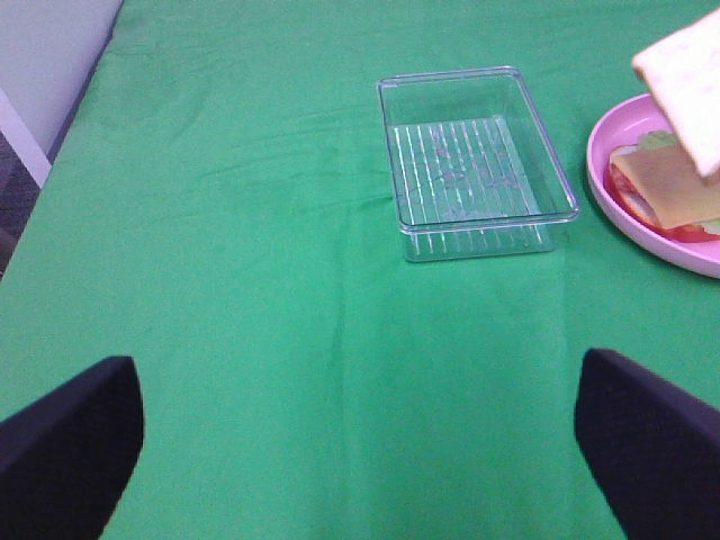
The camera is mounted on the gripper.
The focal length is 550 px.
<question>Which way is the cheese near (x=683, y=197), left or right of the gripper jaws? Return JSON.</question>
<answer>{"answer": "right"}</answer>
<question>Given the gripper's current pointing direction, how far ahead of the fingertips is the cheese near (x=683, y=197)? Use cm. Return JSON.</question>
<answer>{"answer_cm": 31.8}</answer>
